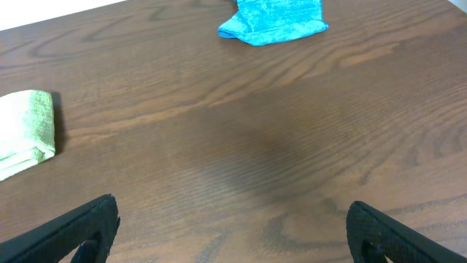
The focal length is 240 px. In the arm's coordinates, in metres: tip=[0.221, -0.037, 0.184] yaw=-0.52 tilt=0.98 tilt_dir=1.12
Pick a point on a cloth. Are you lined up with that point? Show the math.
Cloth: pixel (26, 106)
Where the gripper would land, going straight down: (249, 253)
Offset right in the image ≈ -0.313 m
Offset up in the image ≈ 0.183 m
Image right, in the arm's axes = (cos(yaw), sin(yaw)) = (cos(-0.52), sin(-0.52)) = (0.868, -0.497)
Image up, in the arm's axes = (-sin(yaw), cos(yaw)) = (0.497, 0.868)
Move = offset right · image right + offset up · image up = -0.313 · (0.868, -0.497) + 0.183 · (0.497, 0.868) = (-0.181, 0.314) m
Target = tip + move = (0.221, -0.037) + (-0.181, 0.314) = (0.040, 0.277) m
Length of the move = √((-0.181)² + 0.314²) = 0.362 m
Lined up (within 0.02 m)? 0.362 ≥ 0.02, so no
